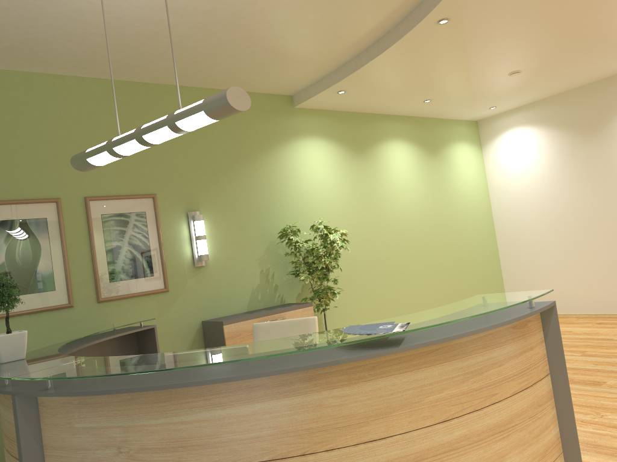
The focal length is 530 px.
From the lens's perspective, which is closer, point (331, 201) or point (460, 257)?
point (331, 201)

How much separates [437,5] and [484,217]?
5124 mm

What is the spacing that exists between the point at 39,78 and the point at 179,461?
13.6ft

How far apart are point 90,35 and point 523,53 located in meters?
4.42

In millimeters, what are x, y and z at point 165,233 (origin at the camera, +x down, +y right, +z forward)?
(21, -1453, 5447)

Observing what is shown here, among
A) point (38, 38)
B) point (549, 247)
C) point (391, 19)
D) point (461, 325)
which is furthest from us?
point (549, 247)

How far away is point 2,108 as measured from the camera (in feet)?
15.3

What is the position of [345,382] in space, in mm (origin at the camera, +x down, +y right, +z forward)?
(592, 144, 2079)

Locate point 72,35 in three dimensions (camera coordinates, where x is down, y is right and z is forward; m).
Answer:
(-1.57, -1.89, 4.27)

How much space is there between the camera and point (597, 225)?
7690mm

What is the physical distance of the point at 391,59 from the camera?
5.45 metres

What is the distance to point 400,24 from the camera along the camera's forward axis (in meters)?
4.93

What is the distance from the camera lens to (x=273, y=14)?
174 inches

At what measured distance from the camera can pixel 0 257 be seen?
178 inches

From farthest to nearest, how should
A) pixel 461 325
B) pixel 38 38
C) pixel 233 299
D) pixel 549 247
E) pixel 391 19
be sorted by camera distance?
pixel 549 247 > pixel 233 299 > pixel 391 19 > pixel 38 38 > pixel 461 325

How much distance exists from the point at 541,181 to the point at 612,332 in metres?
2.61

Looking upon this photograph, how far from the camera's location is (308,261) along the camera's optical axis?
613cm

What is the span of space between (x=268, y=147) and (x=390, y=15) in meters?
2.21

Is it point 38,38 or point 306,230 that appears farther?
point 306,230

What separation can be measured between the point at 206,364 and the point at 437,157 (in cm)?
693

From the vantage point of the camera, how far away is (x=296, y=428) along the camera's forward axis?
2.04 m

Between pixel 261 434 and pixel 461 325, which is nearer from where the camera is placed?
pixel 261 434

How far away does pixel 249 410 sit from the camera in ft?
6.70
